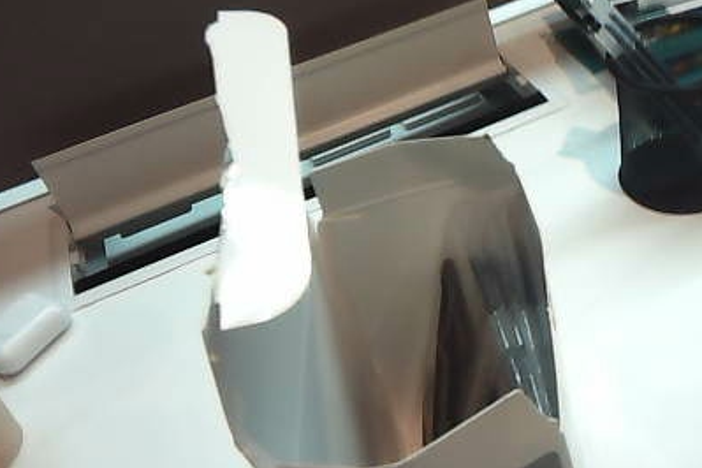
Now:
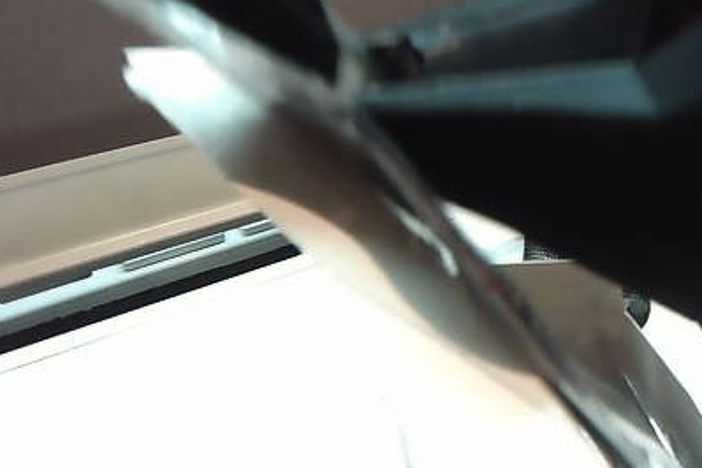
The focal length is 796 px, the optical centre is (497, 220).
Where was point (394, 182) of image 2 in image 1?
moved
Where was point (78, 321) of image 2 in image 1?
hidden
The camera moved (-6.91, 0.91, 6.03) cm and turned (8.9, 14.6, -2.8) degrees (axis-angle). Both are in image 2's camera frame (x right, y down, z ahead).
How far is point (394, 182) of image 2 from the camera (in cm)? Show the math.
In image 1: it moved, so can't triangulate
Depth by eye ≈ 12.6 cm
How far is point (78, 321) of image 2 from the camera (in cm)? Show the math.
In image 1: hidden, so can't triangulate
Depth by eye ≈ 46.2 cm
